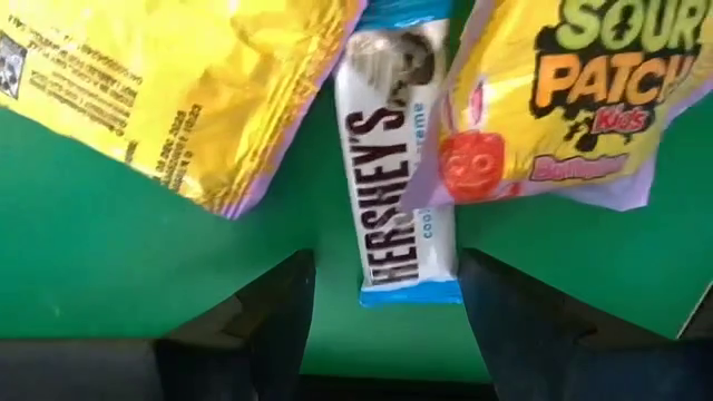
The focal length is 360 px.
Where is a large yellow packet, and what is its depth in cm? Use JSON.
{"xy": [577, 72], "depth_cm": 7.3}
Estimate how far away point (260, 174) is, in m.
0.097
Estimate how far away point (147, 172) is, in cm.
9.3
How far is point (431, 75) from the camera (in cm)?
8.3
